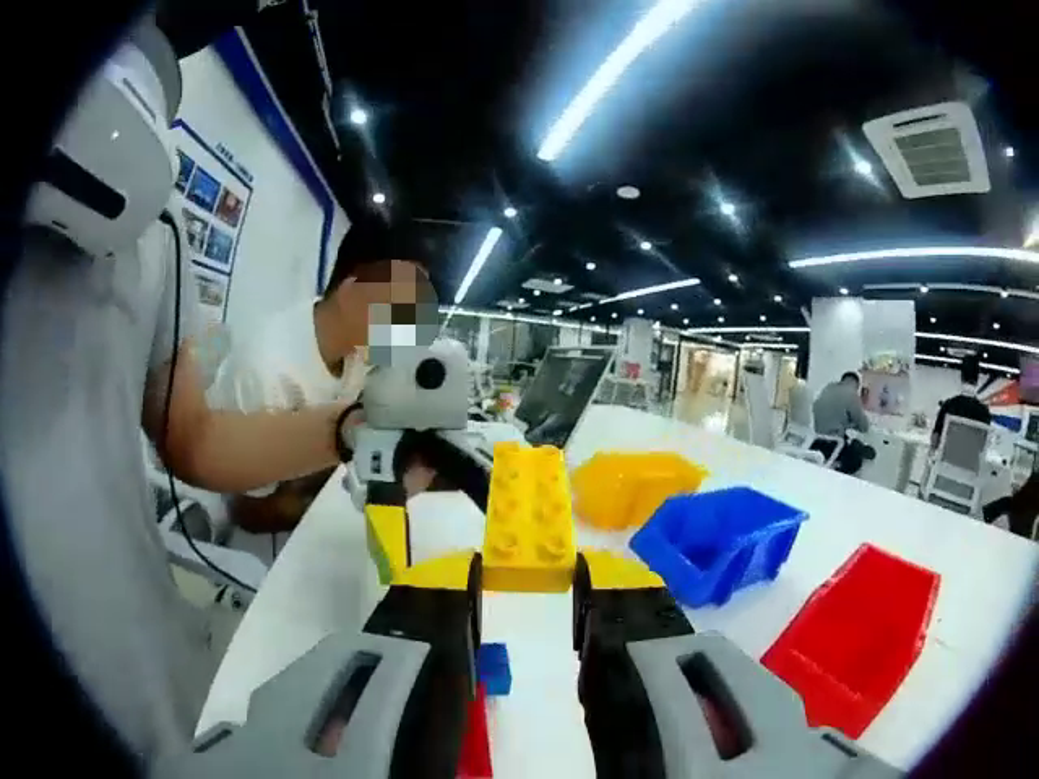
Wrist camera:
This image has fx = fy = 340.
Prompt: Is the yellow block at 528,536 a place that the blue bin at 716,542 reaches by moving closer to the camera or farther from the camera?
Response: closer

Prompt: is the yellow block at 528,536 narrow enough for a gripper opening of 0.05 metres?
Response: yes

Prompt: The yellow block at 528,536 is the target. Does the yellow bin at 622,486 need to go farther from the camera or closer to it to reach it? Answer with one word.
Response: closer

